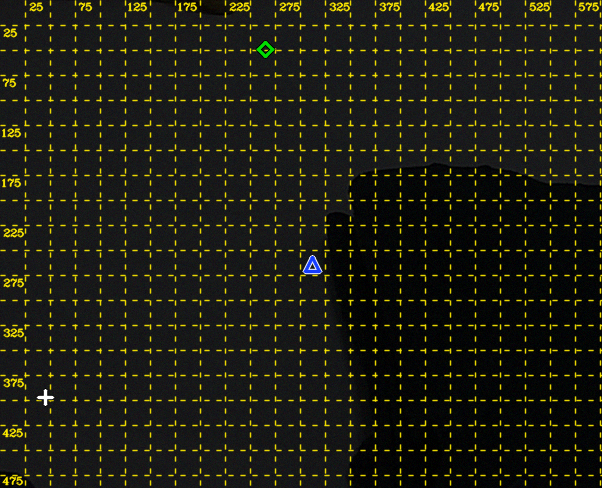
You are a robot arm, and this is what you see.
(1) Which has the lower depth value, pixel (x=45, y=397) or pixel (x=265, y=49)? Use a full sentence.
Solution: The nearer to the camera, of pixel (x=45, y=397) and pixel (x=265, y=49), is pixel (x=45, y=397).
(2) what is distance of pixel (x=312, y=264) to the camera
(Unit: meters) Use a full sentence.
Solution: As far as I can tell, pixel (x=312, y=264) is 0.287 m from the camera.
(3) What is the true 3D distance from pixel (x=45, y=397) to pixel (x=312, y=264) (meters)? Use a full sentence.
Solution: distance from pixel (x=45, y=397) to pixel (x=312, y=264) is roughly 0.144 m
